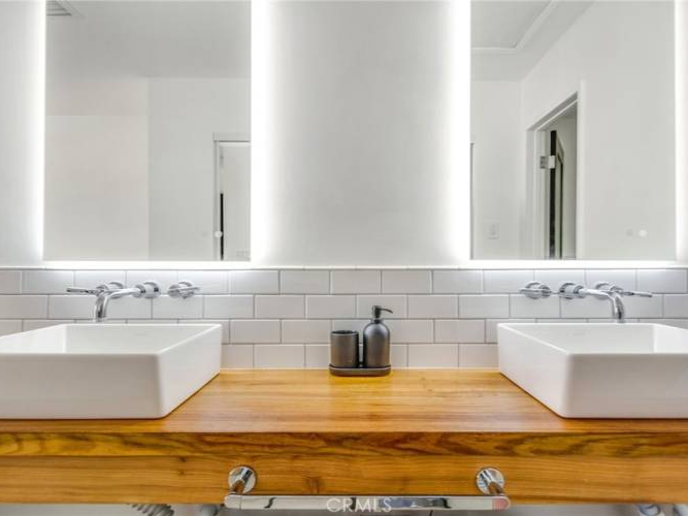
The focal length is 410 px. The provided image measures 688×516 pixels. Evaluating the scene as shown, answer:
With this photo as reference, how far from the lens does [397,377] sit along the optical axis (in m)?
1.17

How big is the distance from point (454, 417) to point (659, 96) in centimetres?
128

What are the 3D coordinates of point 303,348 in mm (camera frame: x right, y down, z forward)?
(-123, 279, 1269)

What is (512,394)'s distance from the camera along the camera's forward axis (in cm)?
100

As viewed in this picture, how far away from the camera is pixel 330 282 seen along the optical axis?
1.27 meters

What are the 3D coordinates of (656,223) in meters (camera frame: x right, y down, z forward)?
(1.02, -0.11, 1.32)

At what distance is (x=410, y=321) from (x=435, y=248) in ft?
0.80

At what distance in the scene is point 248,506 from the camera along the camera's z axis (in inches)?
28.7

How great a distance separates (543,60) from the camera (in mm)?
1338

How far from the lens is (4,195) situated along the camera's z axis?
52.1 inches

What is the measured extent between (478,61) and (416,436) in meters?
1.14

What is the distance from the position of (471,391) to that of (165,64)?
4.50ft

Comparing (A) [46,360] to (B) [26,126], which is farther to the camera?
(B) [26,126]

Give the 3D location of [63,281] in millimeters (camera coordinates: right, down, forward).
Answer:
(-877, 73, 1303)

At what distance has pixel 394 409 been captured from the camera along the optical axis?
0.89 metres

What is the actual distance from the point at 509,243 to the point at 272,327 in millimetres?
802

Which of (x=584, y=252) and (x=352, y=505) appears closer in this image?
(x=352, y=505)

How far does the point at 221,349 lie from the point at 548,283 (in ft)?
3.42

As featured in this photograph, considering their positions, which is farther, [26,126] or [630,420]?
[26,126]

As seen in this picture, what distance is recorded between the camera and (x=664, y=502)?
755 mm

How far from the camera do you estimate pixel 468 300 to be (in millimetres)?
1271
